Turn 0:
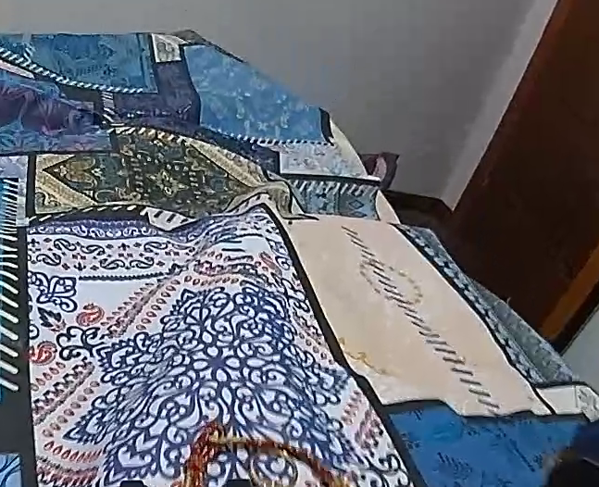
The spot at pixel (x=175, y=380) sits 22cm from the camera.
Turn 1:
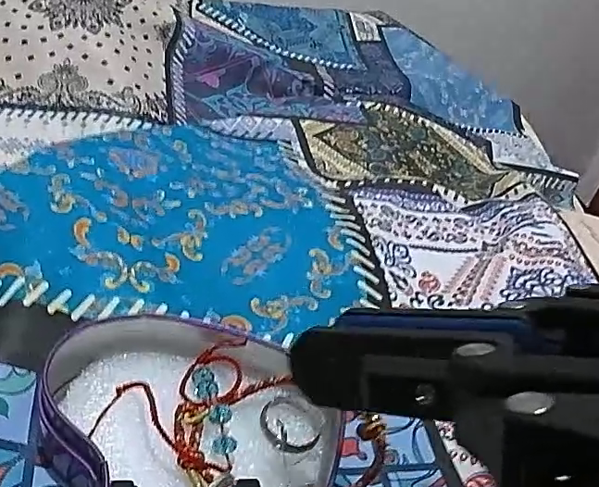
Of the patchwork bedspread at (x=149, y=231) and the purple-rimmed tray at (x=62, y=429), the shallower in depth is the purple-rimmed tray.
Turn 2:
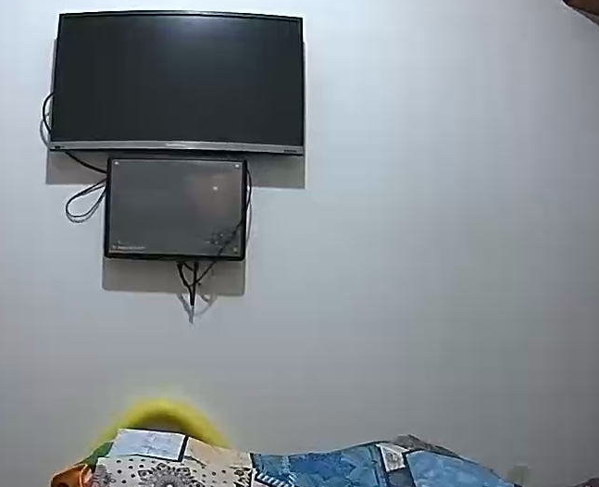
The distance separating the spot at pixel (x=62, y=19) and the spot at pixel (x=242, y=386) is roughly 124cm.
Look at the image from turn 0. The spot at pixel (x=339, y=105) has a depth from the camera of 190cm.
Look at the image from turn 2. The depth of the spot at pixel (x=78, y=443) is 155cm.
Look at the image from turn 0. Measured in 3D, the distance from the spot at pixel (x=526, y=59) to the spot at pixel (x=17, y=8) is 180cm.
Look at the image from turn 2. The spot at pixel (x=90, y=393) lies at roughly 156cm from the camera.
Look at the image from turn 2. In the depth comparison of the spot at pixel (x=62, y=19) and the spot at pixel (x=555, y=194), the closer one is the spot at pixel (x=62, y=19).
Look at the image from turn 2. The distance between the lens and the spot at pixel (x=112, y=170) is 153cm.
